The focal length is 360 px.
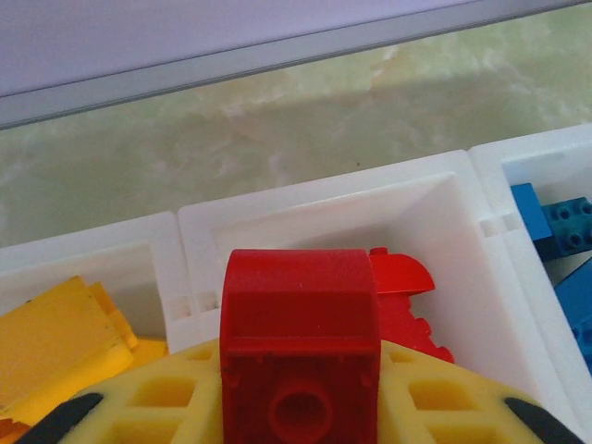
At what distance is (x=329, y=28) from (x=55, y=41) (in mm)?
183

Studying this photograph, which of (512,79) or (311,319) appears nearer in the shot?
(311,319)

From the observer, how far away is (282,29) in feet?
0.86

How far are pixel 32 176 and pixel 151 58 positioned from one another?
0.11m

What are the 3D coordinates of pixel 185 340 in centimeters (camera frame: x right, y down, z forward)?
(-3.7, 4.0, 12.0)

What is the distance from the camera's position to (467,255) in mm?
153

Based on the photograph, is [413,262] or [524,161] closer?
[524,161]

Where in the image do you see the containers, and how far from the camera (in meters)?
[324,208], 0.144 meters

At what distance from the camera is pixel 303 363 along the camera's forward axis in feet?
0.23

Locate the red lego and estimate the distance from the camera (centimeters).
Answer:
(298,342), 6.9 centimeters

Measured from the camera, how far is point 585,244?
21.2 centimetres

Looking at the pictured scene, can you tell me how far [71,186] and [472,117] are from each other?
262 mm

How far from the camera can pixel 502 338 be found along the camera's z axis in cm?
14.2

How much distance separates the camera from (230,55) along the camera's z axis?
0.26 m

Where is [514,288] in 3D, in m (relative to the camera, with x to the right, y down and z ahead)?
(0.084, 0.026, 0.139)

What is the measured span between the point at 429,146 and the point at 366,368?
0.672 feet

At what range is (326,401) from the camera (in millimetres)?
68

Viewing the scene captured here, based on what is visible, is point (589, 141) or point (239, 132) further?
point (239, 132)

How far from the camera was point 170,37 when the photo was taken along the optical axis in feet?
0.78
